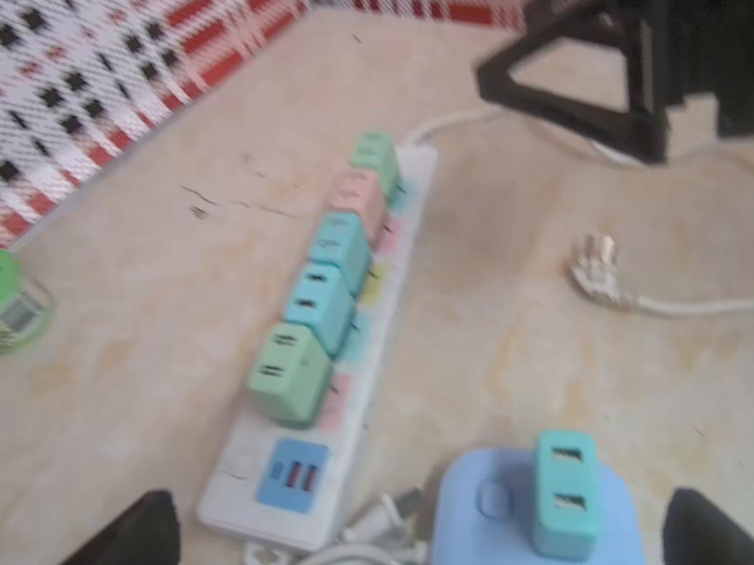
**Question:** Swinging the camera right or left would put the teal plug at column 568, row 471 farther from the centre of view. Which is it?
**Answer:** Left

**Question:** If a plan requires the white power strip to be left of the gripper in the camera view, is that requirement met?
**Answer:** Yes

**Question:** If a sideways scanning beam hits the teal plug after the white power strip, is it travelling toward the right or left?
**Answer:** Right

